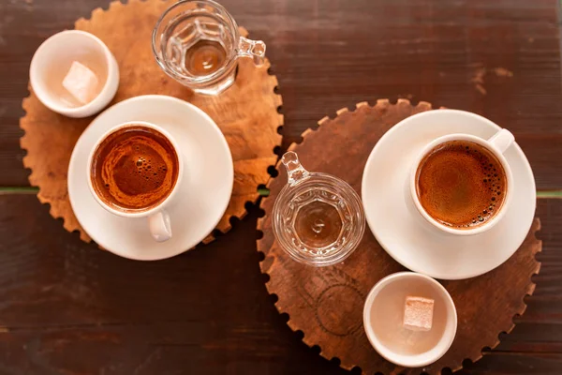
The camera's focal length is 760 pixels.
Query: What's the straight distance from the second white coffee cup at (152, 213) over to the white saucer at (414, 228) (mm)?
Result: 169 millimeters
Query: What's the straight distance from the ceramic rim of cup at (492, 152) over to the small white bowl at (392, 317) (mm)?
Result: 130 millimeters
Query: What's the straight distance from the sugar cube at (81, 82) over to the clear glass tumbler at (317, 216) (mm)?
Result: 190 millimeters
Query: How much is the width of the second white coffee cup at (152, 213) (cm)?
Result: 6 centimeters
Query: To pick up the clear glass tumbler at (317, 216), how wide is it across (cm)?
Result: 6 centimeters
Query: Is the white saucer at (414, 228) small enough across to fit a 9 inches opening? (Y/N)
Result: Y
